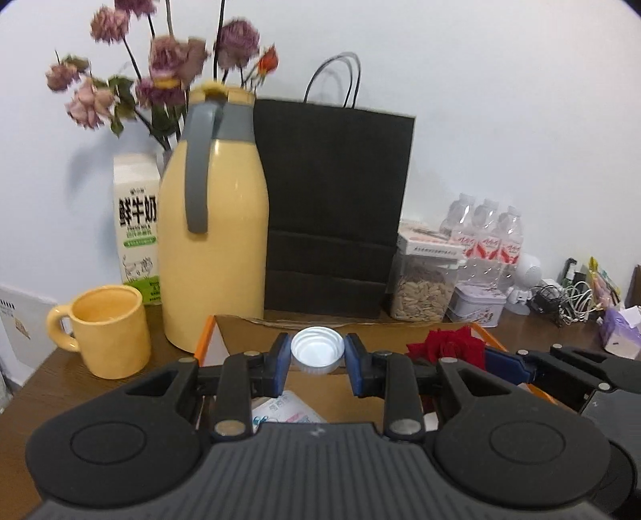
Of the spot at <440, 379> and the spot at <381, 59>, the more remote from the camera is the spot at <381, 59>.
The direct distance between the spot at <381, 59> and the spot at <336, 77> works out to 9.8cm.
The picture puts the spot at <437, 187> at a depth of 54.1cm.
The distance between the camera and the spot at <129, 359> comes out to 27.3cm.
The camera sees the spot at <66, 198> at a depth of 50.5cm.
